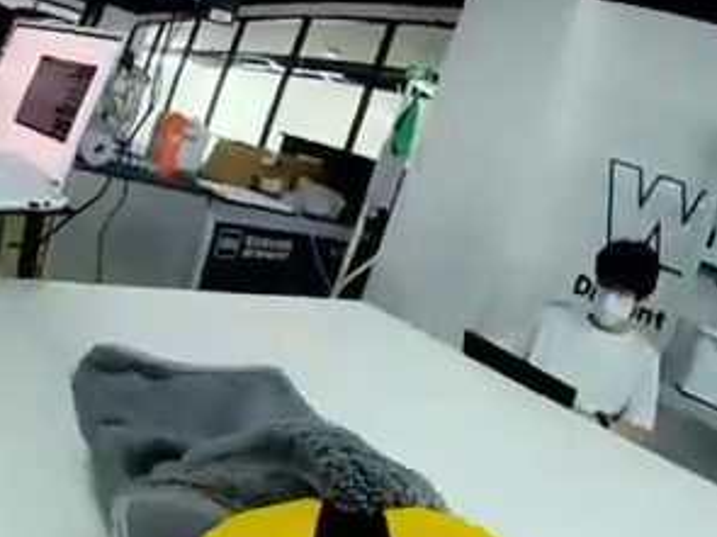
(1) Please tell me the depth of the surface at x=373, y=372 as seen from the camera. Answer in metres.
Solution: Approximately 0.81 m
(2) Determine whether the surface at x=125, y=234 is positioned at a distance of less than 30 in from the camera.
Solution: No
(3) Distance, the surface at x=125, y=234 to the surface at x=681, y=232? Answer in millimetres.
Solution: Approximately 2551 mm
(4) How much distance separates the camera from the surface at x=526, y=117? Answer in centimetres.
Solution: Approximately 252 cm
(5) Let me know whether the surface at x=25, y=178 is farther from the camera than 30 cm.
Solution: Yes
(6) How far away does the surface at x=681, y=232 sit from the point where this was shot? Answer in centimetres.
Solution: Approximately 216 cm
